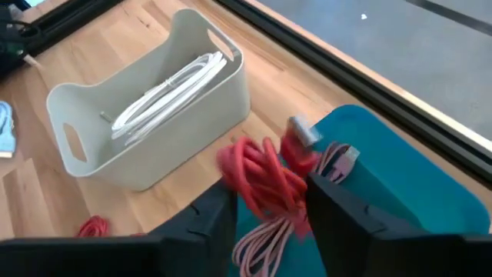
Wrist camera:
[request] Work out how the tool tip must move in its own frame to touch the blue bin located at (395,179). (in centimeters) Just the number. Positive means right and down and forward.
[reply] 12, 6, 10
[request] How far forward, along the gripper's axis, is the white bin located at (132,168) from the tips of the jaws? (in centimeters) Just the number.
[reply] 12
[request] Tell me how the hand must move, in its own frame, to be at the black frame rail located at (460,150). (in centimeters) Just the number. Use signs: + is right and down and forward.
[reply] 18, 3, 11
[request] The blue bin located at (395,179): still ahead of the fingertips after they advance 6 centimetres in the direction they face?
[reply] yes
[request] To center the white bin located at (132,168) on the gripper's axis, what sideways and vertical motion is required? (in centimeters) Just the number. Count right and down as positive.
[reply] -12, 6
